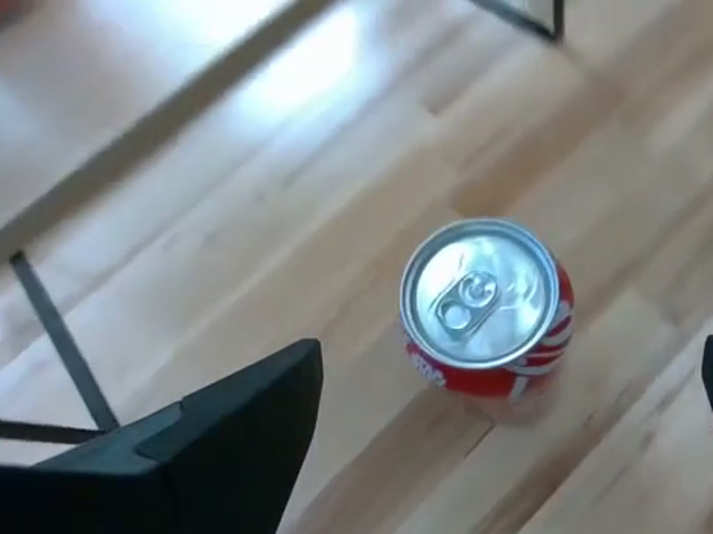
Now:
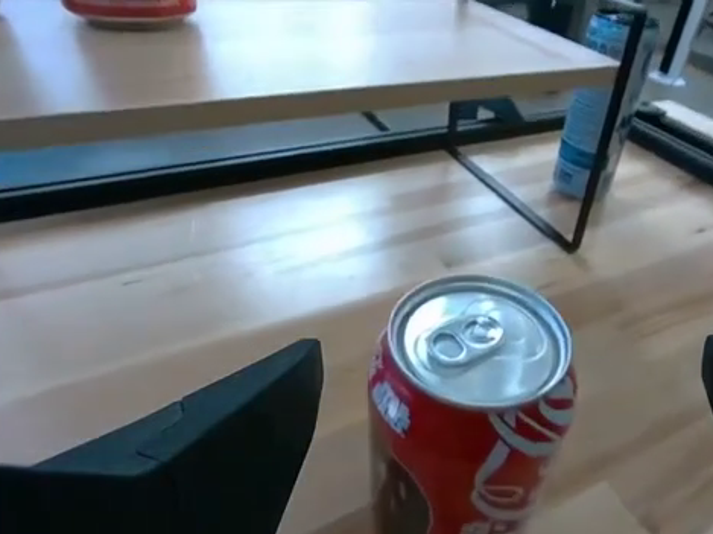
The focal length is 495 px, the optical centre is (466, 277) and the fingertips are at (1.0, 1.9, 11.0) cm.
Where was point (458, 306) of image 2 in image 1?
[453, 264]
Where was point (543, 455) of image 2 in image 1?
[555, 365]
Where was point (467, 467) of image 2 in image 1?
[500, 398]
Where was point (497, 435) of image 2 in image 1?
[515, 374]
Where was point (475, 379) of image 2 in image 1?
[485, 336]
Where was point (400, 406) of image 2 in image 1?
[434, 370]
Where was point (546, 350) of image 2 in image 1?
[537, 284]
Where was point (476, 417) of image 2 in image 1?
[495, 371]
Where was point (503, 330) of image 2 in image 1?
[496, 281]
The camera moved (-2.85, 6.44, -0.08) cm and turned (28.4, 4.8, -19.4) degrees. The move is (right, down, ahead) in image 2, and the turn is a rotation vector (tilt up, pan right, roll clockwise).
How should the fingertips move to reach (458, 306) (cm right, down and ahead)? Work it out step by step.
Same point in image 1: (453, 264)
Lens distortion: small
With the camera's turn undone = (453, 264) rotated by (-28.4, -4.8, 19.4) degrees = (368, 511)
Disparity in y = 511 - 306 = 205 px
Pixels from centre = 511 - 277 = 234 px
Depth = (focal length * move down - pixels from centre * move ahead) / disparity = (495 * 6.44 - 234 * (-0.08)) / 205 = (3187.8 - (-18.72)) / 205 = 3206.52 / 205 = 15.6 cm
Right of the camera = (x - centre x) * depth / focal length = (458 - 466) * 15.6 / 495 = -0.3 cm
Down from the camera = (y - centre y) * depth / focal length = (306 - 277) * 15.6 / 495 = 0.9 cm
From the fingertips = (right, down, depth) - fingertips = (-0.3, 0.9, 15.6) - (1.0, 1.9, 11.0) = (-1.3, -1.0, 4.6) cm
Between the fingers? no
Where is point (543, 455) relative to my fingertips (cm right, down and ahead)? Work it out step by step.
Same point in image 1: (555, 365)
Lens distortion: small
With the camera's turn undone = (555, 365) rotated by (-28.4, -4.8, 19.4) degrees = (439, 689)
Disparity in y = 689 - 455 = 234 px
Pixels from centre = 689 - 277 = 412 px
Depth = (focal length * move down - pixels from centre * move ahead) / disparity = (495 * 6.44 - 412 * (-0.08)) / 234 = (3187.8 - (-32.96)) / 234 = 3220.76 / 234 = 13.8 cm
Right of the camera = (x - centre x) * depth / focal length = (543 - 466) * 13.8 / 495 = 2.1 cm
Down from the camera = (y - centre y) * depth / focal length = (455 - 277) * 13.8 / 495 = 5.0 cm
From the fingertips = (right, down, depth) - fingertips = (2.1, 5.0, 13.8) - (1.0, 1.9, 11.0) = (1.1, 3.1, 2.8) cm
Between the fingers? no
